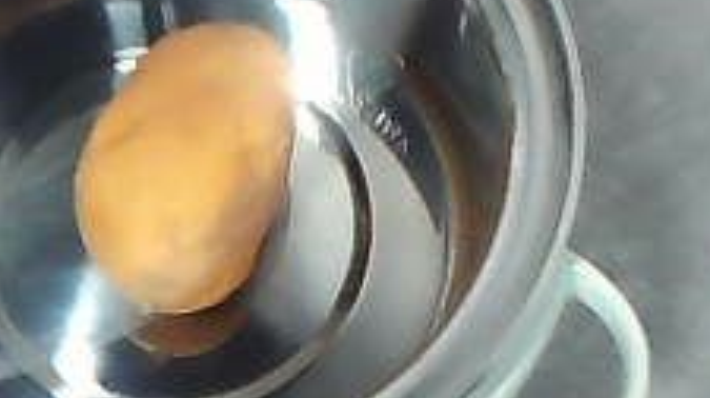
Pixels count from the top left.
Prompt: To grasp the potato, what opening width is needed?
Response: 60 mm.

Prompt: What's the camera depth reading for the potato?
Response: 419 mm.

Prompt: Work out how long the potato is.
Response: 91 mm.

